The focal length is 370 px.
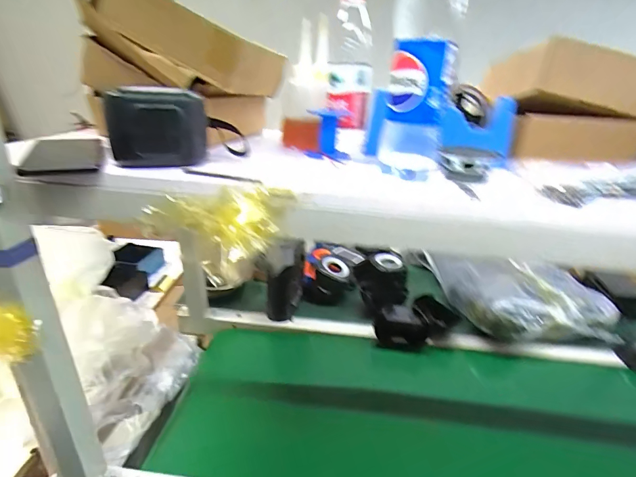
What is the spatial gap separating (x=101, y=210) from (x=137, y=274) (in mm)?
654

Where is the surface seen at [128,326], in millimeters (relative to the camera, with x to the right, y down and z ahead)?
(-363, 169, 713)

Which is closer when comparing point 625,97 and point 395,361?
point 625,97

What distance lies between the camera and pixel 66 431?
0.553 metres

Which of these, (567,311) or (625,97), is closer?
(625,97)

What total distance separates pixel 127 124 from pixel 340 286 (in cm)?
75.2

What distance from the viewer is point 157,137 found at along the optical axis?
1.327 ft

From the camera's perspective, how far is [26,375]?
480mm

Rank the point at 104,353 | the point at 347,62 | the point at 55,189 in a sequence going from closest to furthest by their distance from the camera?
the point at 55,189 < the point at 347,62 < the point at 104,353

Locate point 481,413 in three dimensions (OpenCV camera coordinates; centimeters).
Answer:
(32.1, 34.4, 73.0)

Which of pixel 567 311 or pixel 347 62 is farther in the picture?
pixel 567 311

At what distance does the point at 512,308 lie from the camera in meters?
0.865

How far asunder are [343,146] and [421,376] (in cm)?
65.2

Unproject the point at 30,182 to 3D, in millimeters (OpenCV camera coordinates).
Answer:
(-304, -59, 394)

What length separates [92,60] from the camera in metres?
0.532

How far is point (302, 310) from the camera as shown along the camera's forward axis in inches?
42.89

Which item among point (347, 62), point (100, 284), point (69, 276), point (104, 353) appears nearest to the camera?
point (347, 62)

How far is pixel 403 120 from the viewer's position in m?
0.387

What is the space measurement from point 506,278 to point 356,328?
441 millimetres

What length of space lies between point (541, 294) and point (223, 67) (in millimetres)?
943

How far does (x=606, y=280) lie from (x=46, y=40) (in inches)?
53.33

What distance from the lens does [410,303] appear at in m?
0.977

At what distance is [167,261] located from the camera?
46.75 inches
